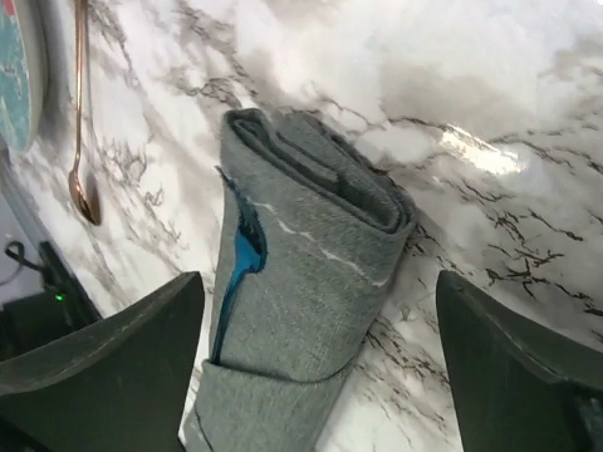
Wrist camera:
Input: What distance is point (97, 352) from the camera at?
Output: ~0.090 m
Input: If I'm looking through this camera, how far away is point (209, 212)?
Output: ~0.287 m
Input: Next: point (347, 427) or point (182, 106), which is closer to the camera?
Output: Point (347, 427)
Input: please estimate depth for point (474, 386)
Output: ~0.108 m
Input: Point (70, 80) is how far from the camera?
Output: ~0.414 m
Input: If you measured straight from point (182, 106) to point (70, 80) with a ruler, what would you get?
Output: ~0.189 m
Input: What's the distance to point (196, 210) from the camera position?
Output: ~0.299 m
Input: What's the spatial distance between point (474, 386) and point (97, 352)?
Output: ~0.078 m
